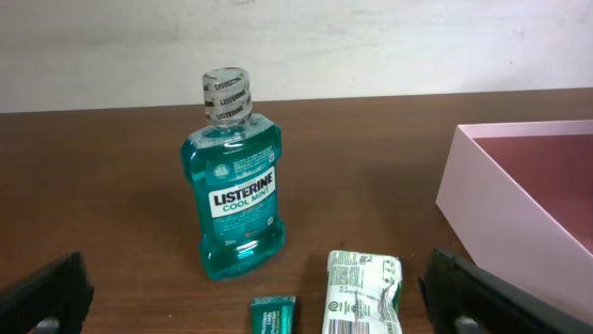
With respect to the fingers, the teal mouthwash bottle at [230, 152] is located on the left.
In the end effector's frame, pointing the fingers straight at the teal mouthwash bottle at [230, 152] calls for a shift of 1.9 centimetres left and 3.6 centimetres down.
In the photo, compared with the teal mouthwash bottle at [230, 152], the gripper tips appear lower.
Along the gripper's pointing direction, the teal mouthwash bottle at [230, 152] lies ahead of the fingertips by 14.1 centimetres.
